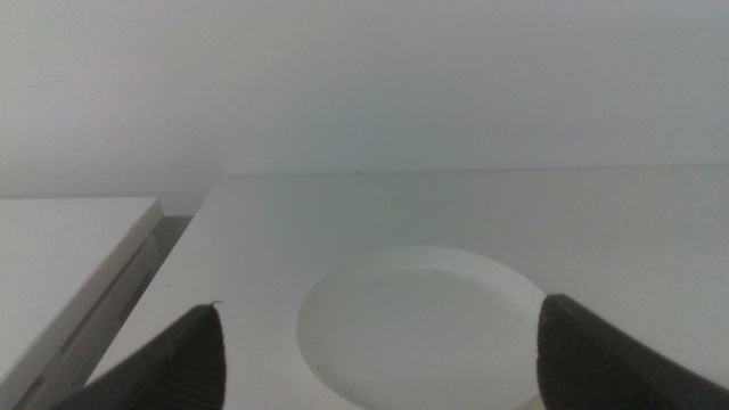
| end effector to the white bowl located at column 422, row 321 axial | 22.3 cm |
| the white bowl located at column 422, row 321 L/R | Right |
